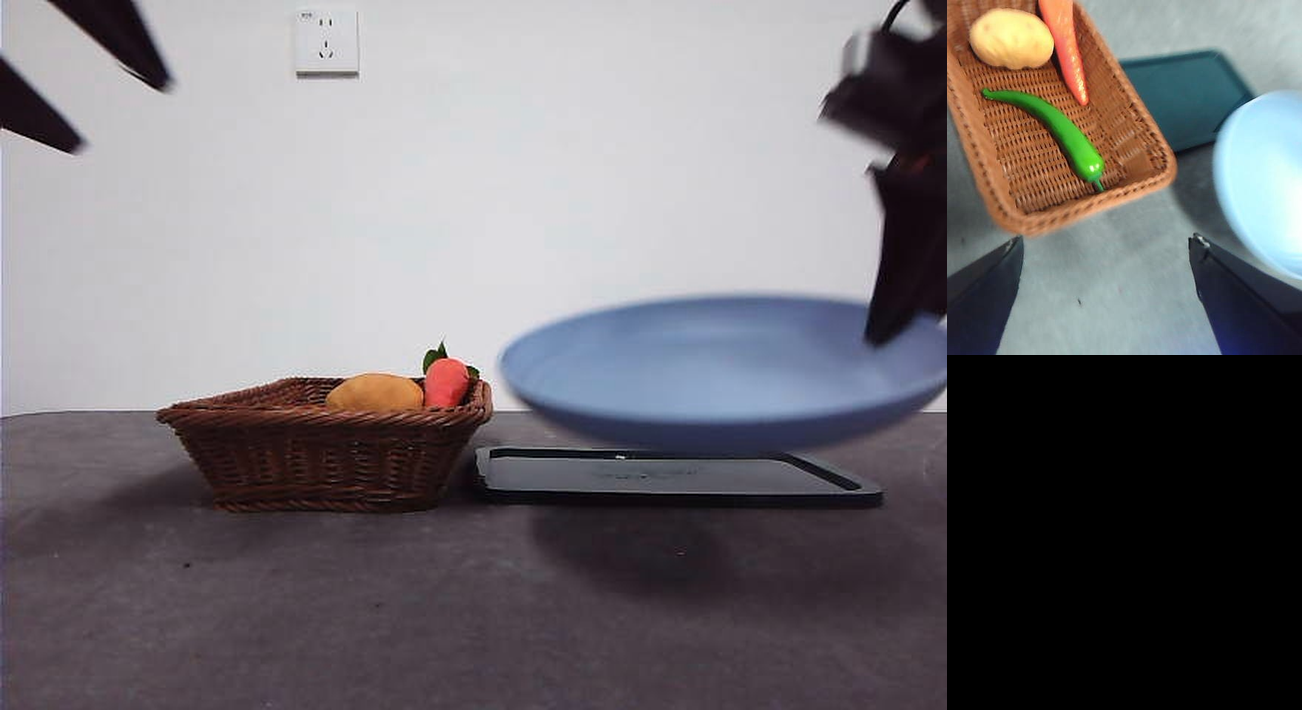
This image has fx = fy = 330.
* **range to the dark tray at [1183, 92]:** 496 millimetres.
* **nearest to cam (the wicker basket at [1081, 211]|the green pepper at [1054, 130]):** The wicker basket.
* **distance camera to the lifted plate at [1283, 185]:** 418 millimetres.
